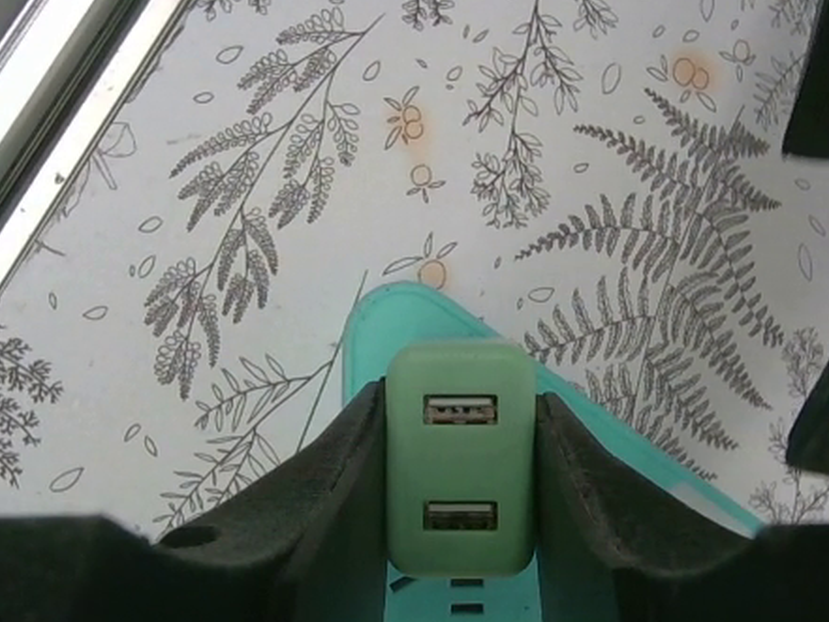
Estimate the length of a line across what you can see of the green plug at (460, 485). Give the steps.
Actual span ≈ 4.0 cm
Edges: (459, 339), (462, 577)
Span in the image = √((462 - 459)² + (577 - 339)²) = 238 px
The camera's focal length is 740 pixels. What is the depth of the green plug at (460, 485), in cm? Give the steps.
Distance from the camera = focal length × actual span / span in the image = 740 × 4.0 / 238 = 12.4 cm
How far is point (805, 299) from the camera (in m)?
0.25
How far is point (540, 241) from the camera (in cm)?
21.7
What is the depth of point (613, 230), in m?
0.23
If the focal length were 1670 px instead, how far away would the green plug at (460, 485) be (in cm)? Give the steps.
Distance from the camera = focal length × actual span / span in the image = 1670 × 4.0 / 238 = 28.1 cm
